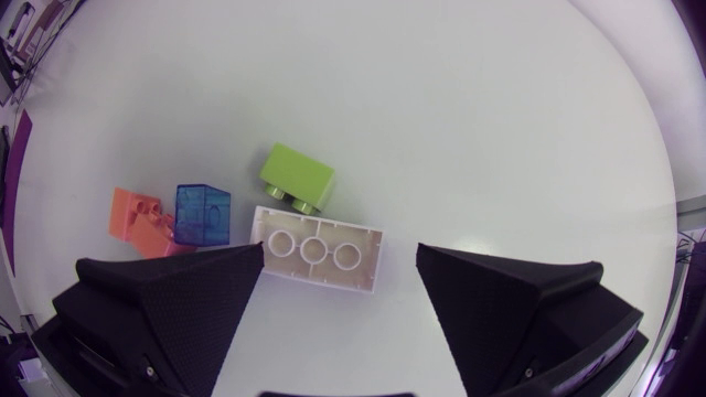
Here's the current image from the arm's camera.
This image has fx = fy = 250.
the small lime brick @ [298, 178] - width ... 0.021 meters
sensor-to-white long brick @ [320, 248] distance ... 0.117 meters
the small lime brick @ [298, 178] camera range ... 0.110 meters
